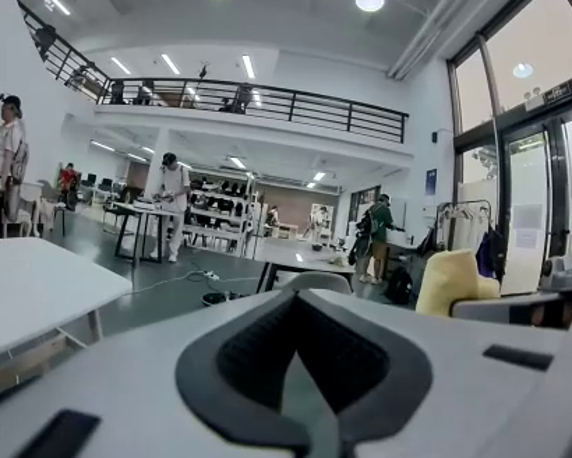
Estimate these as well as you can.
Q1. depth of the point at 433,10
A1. ~1.95 metres

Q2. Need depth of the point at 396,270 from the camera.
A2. ~3.01 metres

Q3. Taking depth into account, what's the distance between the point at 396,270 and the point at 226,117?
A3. ~4.22 metres

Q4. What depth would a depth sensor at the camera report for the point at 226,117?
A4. ~3.87 metres

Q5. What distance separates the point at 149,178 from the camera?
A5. ~4.07 metres

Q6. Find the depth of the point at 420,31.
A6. ~2.45 metres

